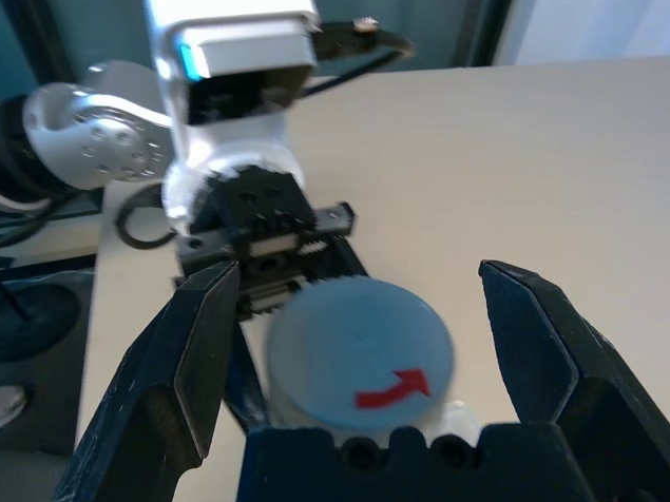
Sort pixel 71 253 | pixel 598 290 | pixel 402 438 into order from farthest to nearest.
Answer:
pixel 71 253 → pixel 598 290 → pixel 402 438

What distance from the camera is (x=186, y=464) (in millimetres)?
84

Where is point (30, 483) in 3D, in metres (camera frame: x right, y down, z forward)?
(-0.316, 0.241, 0.422)

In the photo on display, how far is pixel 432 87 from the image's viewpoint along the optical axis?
2.464ft

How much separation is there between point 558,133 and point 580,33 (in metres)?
1.113

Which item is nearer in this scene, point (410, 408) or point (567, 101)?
point (410, 408)

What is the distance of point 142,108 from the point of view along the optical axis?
0.721 feet

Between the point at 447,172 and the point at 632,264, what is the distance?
227 millimetres

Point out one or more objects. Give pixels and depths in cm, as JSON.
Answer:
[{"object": "cap", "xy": [360, 350], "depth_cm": 11.1}]

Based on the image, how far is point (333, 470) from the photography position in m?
0.057

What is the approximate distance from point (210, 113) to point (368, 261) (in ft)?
0.898

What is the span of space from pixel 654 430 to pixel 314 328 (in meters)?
0.076

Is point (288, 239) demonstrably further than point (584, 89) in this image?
No

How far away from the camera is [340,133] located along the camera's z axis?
1.986ft

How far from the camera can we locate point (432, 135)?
61.3 centimetres

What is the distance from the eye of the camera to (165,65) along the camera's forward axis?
147mm

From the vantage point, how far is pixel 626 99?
0.760 meters

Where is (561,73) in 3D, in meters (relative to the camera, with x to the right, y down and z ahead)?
(0.460, -0.361, 0.844)
